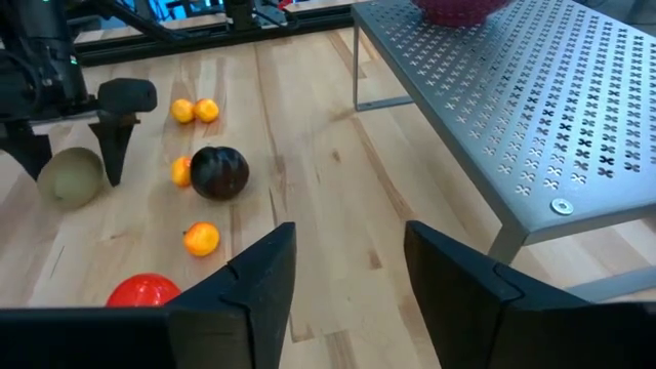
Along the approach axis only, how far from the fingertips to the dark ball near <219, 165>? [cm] About 21.9 centimeters
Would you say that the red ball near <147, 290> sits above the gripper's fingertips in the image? No
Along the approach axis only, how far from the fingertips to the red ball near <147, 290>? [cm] About 10.8 centimeters
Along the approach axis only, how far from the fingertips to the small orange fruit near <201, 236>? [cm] About 17.0 centimeters
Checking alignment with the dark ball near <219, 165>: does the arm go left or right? Left
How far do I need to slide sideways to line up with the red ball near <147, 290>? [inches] 5.7 inches left
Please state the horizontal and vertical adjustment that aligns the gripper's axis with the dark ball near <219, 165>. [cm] 11.5 centimeters left, 4.3 centimeters down
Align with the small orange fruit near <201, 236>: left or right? Left
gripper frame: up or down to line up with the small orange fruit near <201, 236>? Down
